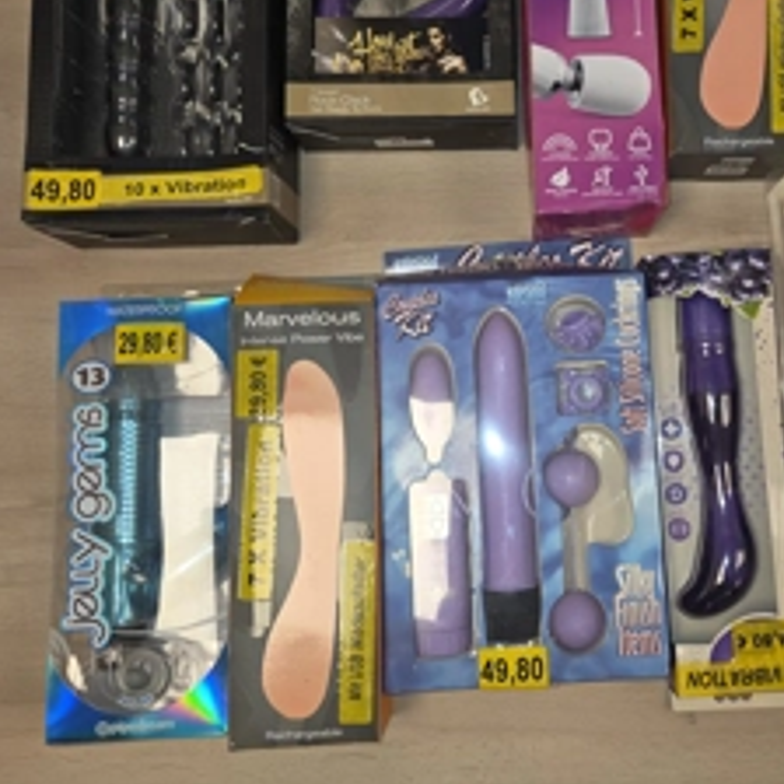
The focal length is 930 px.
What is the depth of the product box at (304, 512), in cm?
57.6
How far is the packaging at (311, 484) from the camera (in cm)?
57.6
